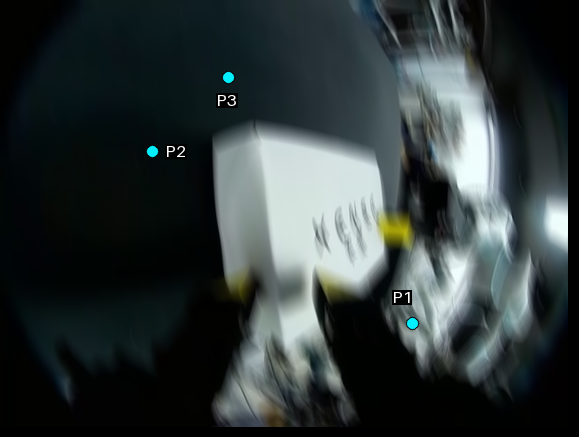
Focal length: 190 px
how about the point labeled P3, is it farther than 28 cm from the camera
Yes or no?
No.
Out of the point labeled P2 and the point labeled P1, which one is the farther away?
point labeled P1
